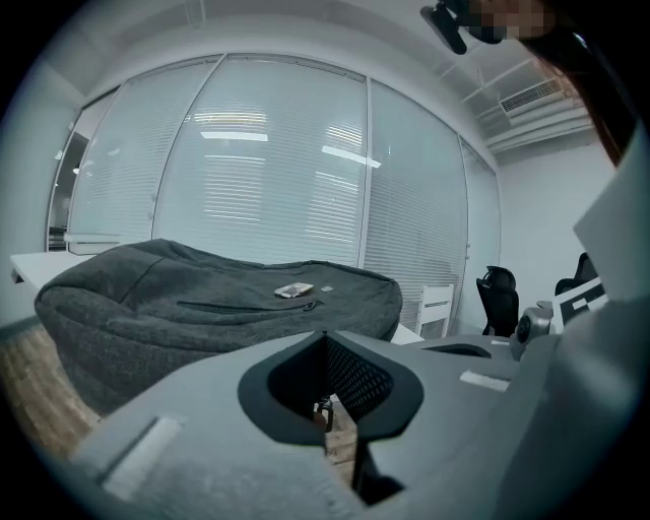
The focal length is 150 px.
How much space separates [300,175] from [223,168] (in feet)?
1.29

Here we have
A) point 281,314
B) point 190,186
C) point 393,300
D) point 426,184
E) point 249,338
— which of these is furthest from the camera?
point 426,184

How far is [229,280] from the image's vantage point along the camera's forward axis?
8.01 inches

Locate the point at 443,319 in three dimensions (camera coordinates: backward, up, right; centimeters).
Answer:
(-101.5, -50.9, 96.4)

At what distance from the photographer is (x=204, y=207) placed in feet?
2.01

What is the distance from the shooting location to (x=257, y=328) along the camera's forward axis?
0.12 metres

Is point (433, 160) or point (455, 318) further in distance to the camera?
point (455, 318)

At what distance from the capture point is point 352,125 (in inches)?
30.34

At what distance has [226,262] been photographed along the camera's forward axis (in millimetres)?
303

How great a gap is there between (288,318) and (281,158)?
81.1 cm

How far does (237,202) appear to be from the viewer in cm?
65.4

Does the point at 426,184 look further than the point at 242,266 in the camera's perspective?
Yes

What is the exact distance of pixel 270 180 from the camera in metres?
0.69

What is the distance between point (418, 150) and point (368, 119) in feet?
1.49

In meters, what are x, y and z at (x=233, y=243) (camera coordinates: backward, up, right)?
(-0.664, 0.066, -0.438)

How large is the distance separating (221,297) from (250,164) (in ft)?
2.50

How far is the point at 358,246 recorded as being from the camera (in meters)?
0.83
